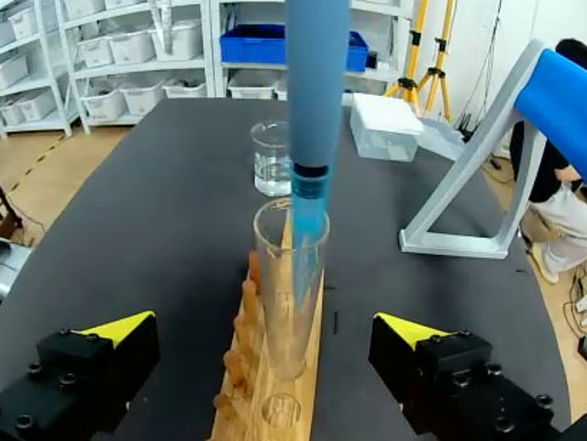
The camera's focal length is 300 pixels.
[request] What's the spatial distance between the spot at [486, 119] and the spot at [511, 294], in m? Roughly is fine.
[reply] I'd say 0.22 metres.
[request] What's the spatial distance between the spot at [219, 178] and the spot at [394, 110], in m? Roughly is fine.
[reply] I'd say 0.32 metres.
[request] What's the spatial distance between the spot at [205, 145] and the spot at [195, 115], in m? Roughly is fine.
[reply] I'd say 0.13 metres.
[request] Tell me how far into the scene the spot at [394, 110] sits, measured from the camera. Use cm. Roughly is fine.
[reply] Its depth is about 49 centimetres.
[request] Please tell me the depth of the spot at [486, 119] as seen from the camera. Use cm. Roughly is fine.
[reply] 24 centimetres from the camera.
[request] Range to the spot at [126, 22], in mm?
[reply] Looks like 1768 millimetres.
